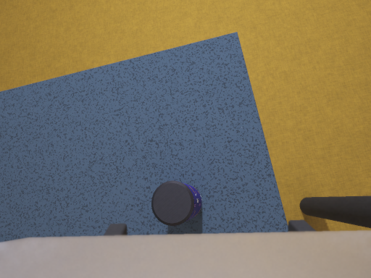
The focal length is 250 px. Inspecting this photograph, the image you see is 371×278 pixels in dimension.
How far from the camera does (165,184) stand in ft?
1.25

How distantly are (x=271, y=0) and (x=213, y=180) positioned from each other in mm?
1509

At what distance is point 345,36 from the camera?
4.712ft

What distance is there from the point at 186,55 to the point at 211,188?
0.979 ft

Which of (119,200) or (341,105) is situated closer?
(119,200)

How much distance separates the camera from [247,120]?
1.668 feet

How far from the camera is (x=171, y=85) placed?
1.818ft

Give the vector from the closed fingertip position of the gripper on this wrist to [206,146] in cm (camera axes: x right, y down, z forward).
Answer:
(3.3, -2.5, 40.0)

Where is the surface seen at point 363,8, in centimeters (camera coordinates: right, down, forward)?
(103.1, -75.8, 145.7)

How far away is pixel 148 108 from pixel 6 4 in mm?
2122

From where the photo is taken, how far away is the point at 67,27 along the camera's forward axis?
1.78 metres

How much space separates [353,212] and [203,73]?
599mm

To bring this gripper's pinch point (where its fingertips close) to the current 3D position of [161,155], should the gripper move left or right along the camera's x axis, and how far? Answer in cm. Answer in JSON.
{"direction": "left", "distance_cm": 6.0}

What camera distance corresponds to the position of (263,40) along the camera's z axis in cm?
151.2

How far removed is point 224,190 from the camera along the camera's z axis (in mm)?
484

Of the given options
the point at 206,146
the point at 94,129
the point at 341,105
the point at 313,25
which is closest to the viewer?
the point at 206,146

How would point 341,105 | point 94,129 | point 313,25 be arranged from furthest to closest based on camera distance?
point 313,25
point 341,105
point 94,129

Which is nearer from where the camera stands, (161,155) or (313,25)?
(161,155)

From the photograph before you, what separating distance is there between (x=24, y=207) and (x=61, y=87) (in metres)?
0.28

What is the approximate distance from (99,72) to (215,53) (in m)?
0.27

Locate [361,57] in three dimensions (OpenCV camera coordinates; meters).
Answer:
(0.978, -0.452, 1.393)

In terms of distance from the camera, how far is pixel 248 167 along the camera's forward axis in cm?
48.7

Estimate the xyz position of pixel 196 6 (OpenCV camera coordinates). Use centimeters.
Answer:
(7.3, -87.0, 164.5)

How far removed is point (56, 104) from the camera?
591mm

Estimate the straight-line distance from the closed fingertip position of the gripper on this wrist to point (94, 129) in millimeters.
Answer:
501

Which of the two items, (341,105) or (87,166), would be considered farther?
(341,105)

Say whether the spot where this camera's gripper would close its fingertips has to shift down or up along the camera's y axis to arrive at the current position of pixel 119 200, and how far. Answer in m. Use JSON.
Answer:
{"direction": "down", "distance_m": 0.086}
